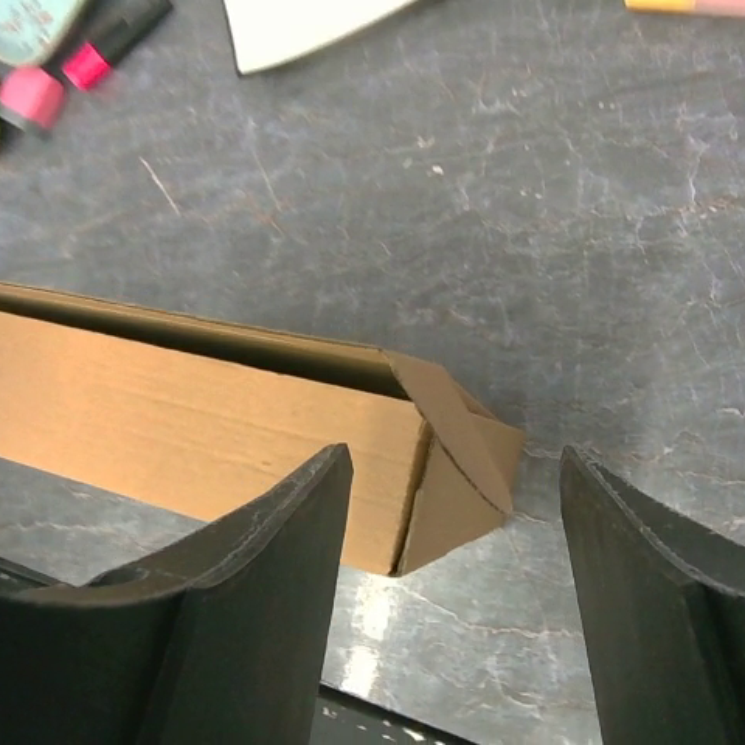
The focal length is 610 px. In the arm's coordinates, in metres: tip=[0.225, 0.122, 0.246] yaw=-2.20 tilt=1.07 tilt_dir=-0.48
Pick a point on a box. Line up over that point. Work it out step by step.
Box: at (182, 415)
Spot straight below the gripper: (554, 476)
Offset right in the image ≈ -0.121 m
Offset up in the image ≈ 0.021 m
Image right, in the arm's axes = (cos(yaw), sin(yaw)) = (cos(-2.20), sin(-2.20)) = (-0.589, -0.808)
Image up, in the arm's axes = (-sin(yaw), cos(yaw)) = (0.808, -0.589)
Move = offset right × image right + offset up × image up = -0.121 × (-0.589, -0.808) + 0.021 × (0.808, -0.589) = (0.088, 0.085) m
Target = tip + move = (0.225, 0.122) + (0.088, 0.085) = (0.313, 0.207) m
Length of the move = √(0.088² + 0.085²) = 0.122 m
Lined up before moving (within 0.02 m)? 0.122 ≥ 0.02, so no
